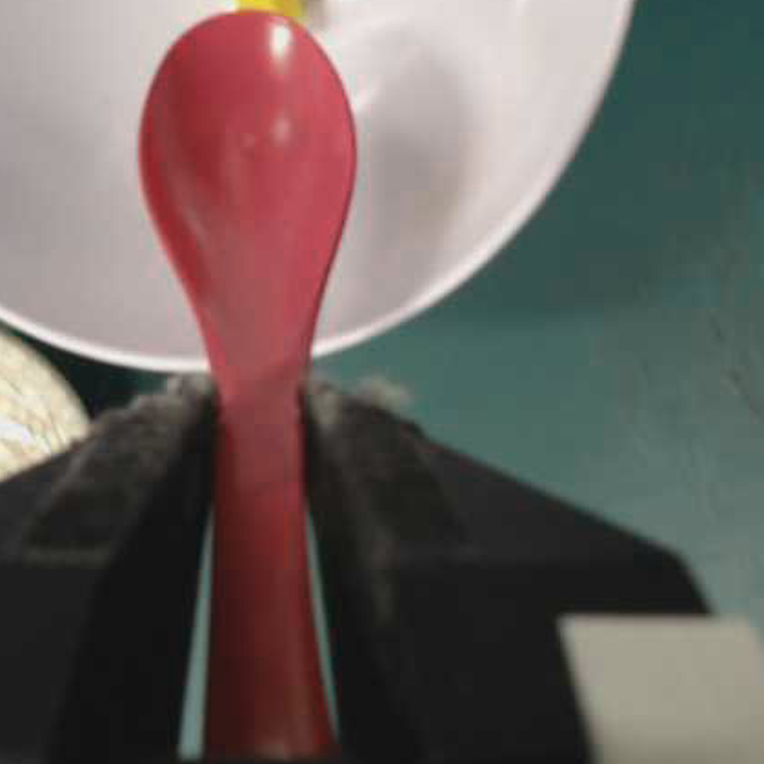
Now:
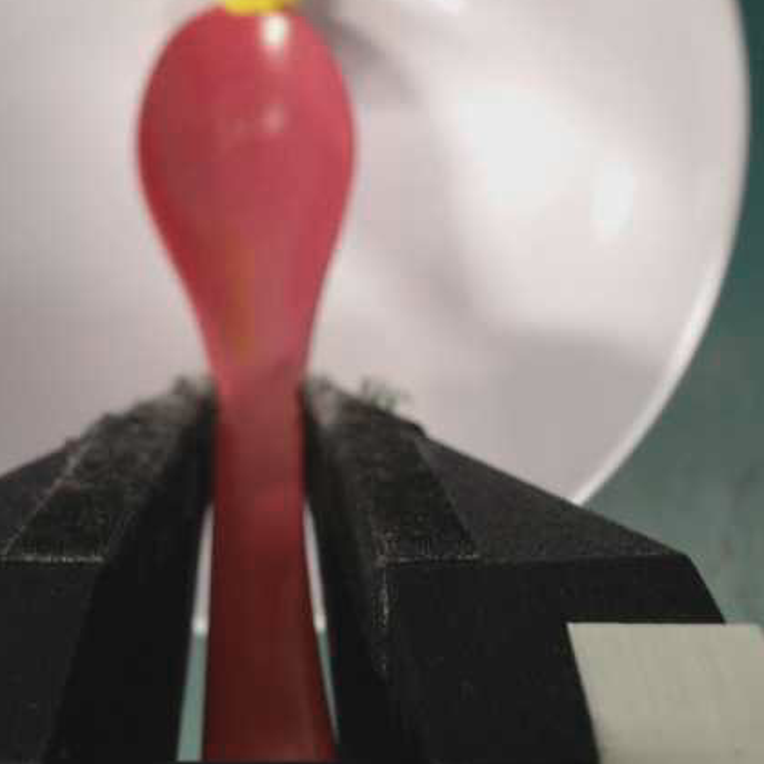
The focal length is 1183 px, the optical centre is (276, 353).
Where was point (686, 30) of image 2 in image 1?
out of view
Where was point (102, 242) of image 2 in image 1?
[102, 45]
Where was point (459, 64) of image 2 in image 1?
out of view
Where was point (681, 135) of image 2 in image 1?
out of view
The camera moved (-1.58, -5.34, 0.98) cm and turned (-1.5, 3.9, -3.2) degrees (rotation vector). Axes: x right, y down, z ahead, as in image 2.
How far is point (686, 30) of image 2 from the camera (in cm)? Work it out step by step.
Match in image 1: out of view, so can't triangulate
Depth by eye ~ 16.7 cm
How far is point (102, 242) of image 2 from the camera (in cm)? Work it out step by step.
Match in image 1: (102, 45)
Lens distortion: small
Without the rotation = (102, 45) rotated by (1.5, -3.9, 3.2) degrees = (36, -4)
Parallax in y = -4 - 242 = -246 px
Pixels from centre = -4 - 353 = -357 px
Depth = (focal length * move down - pixels from centre * move ahead) / parallax = (1183 * (-5.34) - (-357) * 0.98) / (-246) = (-6317.22 - (-349.86)) / (-246) = -5967.36 / (-246) = 24.3 cm
